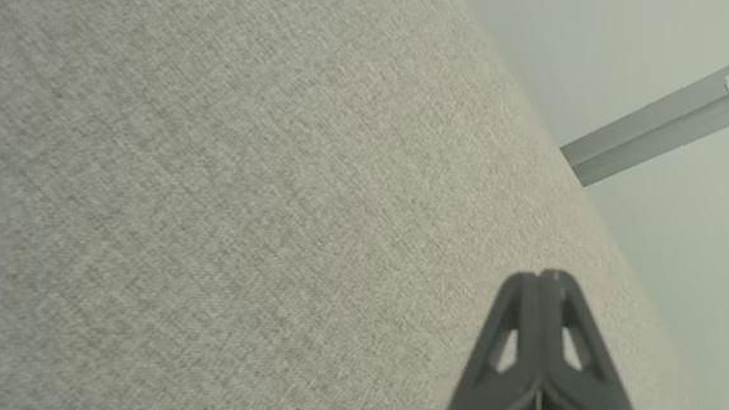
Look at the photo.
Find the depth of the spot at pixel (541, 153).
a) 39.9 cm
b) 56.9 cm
a
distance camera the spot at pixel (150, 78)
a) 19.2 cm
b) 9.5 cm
a
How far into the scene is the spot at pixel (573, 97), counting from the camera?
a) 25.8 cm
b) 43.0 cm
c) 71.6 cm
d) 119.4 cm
c
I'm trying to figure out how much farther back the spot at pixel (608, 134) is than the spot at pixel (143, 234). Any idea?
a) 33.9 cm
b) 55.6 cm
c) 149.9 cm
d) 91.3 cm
b
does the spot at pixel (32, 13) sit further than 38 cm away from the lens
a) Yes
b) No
b
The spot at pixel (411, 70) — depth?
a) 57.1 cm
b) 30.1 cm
b
